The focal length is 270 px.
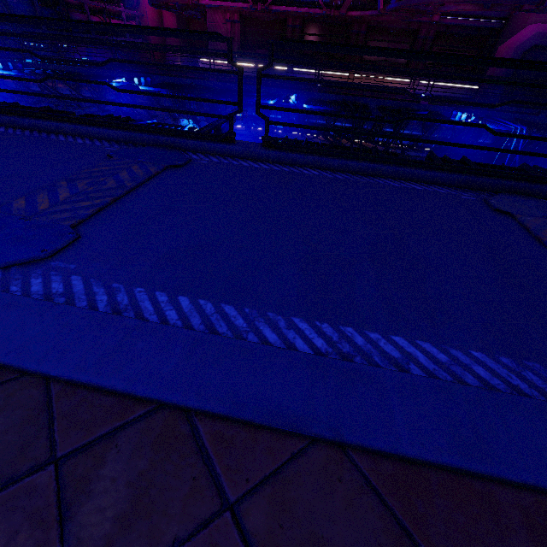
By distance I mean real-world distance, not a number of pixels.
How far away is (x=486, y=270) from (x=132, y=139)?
4.90 metres

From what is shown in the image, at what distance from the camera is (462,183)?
3793 mm

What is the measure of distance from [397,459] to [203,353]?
0.89 metres

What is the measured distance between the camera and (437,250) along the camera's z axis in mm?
2445

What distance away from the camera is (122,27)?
3.55 meters

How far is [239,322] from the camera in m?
1.63

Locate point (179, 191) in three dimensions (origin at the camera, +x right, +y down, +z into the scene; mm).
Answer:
(-1039, -916, 3037)

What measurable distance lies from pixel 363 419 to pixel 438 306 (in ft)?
3.77

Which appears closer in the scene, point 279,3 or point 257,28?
point 279,3

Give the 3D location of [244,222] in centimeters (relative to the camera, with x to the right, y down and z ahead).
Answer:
(-28, -48, 258)

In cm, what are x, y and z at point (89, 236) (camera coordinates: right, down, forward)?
(-149, -30, 222)

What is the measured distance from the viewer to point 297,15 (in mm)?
21109

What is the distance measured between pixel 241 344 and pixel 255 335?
24 cm

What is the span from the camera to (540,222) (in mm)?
3023

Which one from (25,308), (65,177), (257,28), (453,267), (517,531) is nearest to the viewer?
(517,531)

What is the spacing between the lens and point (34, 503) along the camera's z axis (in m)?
0.86

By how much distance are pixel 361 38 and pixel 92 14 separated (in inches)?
962

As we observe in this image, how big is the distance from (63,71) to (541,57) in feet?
84.8

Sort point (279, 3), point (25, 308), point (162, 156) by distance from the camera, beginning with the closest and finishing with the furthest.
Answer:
point (25, 308)
point (162, 156)
point (279, 3)

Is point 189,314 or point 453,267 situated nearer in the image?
point 189,314

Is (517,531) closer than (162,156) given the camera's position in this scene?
Yes

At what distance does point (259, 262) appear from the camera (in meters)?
2.11

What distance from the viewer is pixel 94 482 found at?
2.99ft
